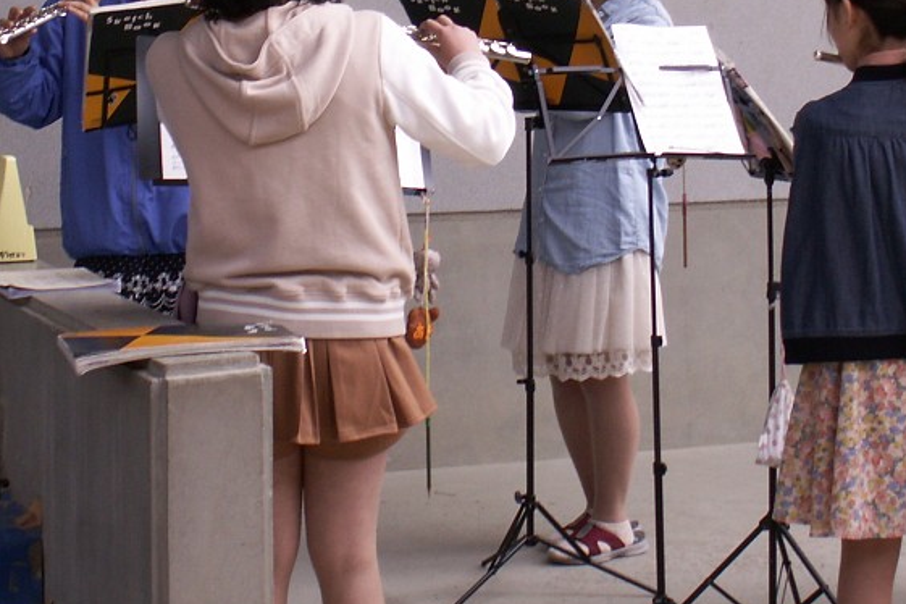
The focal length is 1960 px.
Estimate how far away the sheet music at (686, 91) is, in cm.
356.6
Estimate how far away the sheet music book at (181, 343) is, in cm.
252.5
